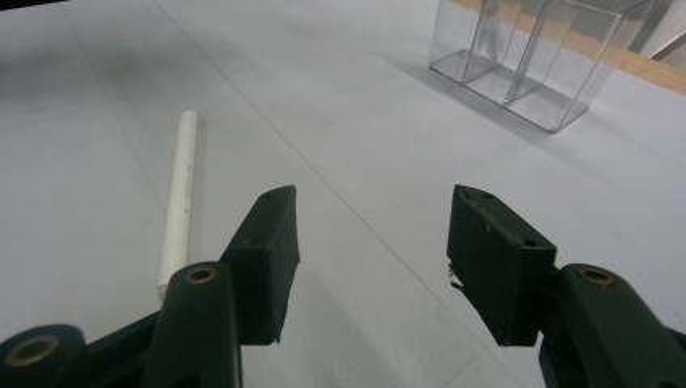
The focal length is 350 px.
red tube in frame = no
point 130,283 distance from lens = 17.7 centimetres
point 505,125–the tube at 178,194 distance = 23.3 centimetres
